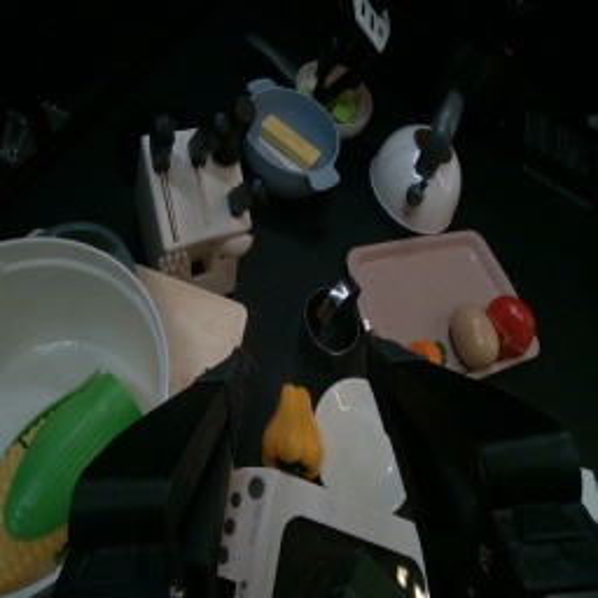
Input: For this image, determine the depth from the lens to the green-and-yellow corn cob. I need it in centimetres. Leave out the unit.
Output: 15.4
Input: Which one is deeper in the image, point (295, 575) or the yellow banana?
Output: Can't see any yellow banana.
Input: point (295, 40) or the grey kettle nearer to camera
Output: grey kettle
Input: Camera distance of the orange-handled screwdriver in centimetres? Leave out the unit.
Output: Not in this picture.
